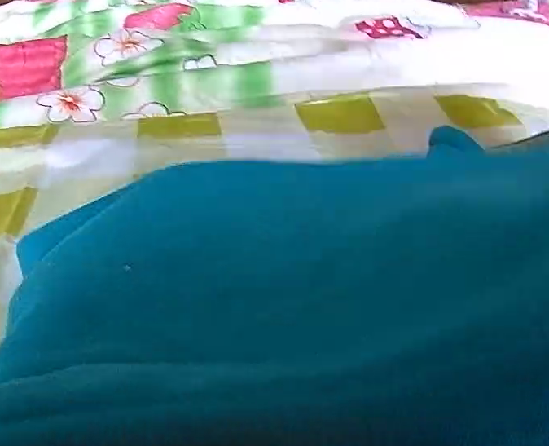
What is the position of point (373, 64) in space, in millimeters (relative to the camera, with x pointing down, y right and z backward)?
(-136, 89, -506)

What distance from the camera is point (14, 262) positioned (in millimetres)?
263

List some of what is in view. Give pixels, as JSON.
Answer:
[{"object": "teal fleece jacket", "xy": [412, 327]}]

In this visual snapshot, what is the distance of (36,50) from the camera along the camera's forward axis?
0.521 meters

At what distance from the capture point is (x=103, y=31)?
0.677 metres

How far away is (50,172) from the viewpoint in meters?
0.349

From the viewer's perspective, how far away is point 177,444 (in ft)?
0.308

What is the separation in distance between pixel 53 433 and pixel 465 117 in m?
0.407

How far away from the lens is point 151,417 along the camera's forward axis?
0.095 m

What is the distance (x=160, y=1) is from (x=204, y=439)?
927mm

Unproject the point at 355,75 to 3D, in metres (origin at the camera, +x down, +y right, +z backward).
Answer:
(-0.122, 0.070, -0.492)

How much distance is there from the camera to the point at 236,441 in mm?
97

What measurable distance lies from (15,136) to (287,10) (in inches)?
18.45

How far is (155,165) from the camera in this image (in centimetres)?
35.6
